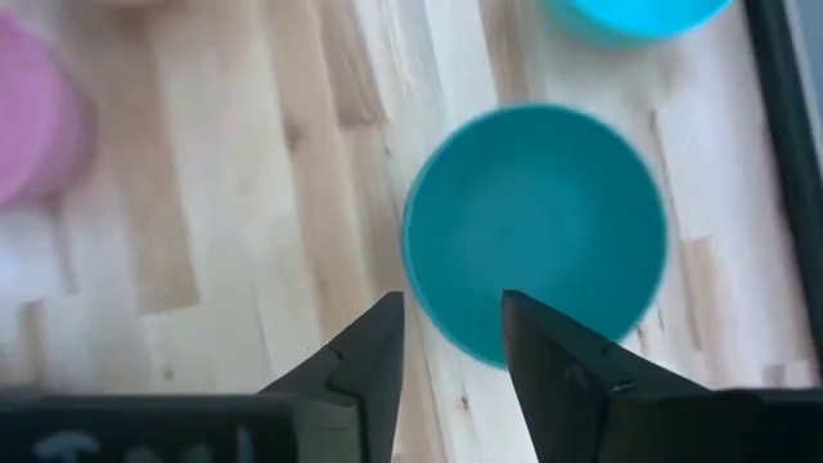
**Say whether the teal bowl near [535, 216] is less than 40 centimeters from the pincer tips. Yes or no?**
yes

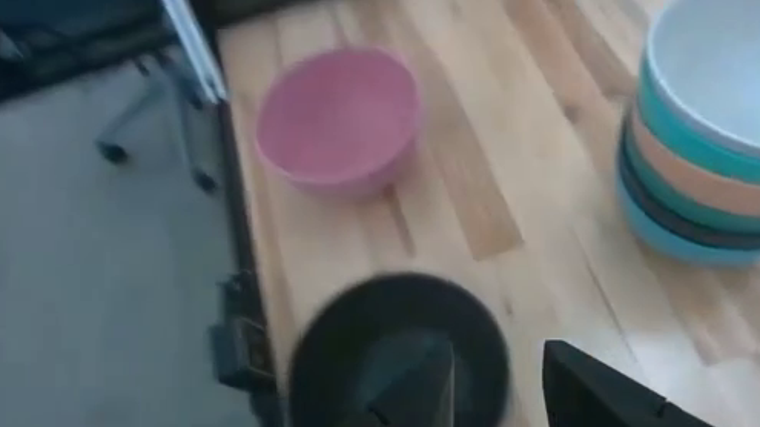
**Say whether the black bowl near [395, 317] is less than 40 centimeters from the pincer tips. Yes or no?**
yes

